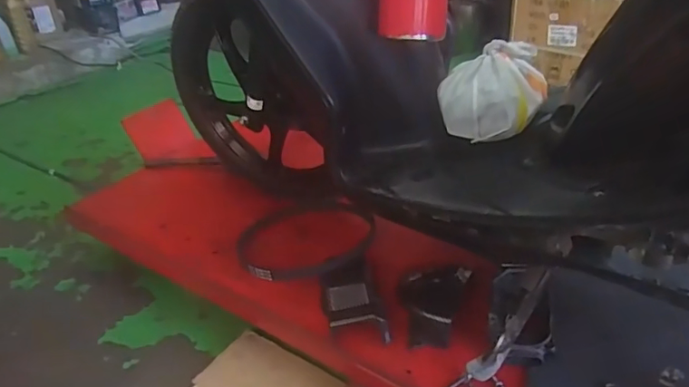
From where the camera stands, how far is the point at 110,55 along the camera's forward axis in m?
2.494

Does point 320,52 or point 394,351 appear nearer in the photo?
point 320,52

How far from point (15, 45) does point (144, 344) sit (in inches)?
74.39

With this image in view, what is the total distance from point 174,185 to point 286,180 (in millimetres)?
272

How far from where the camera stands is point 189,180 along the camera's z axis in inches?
48.68

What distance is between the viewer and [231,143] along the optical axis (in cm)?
118.1

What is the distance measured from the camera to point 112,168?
5.503 ft

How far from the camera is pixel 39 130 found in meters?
1.928

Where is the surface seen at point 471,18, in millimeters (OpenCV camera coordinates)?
(652, -894, 2677)

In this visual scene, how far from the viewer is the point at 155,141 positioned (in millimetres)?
1399

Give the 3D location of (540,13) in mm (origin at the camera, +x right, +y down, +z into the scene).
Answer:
(758, -696, 2008)

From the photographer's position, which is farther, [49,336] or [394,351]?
[49,336]

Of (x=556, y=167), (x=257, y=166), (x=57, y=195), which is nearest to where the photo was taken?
(x=556, y=167)

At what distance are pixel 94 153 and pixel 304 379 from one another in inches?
46.86

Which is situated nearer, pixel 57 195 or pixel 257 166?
pixel 257 166

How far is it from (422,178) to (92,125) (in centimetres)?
155.9

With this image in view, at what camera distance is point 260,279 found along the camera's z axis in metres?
0.913

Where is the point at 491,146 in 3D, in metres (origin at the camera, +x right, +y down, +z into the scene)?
(0.214, -0.068, 0.757)

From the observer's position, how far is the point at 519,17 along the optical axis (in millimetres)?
2087

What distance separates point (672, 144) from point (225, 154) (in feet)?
2.966

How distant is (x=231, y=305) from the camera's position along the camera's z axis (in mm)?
964

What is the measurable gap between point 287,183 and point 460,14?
6.379 ft

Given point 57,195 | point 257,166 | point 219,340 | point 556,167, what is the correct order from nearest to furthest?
1. point 556,167
2. point 219,340
3. point 257,166
4. point 57,195
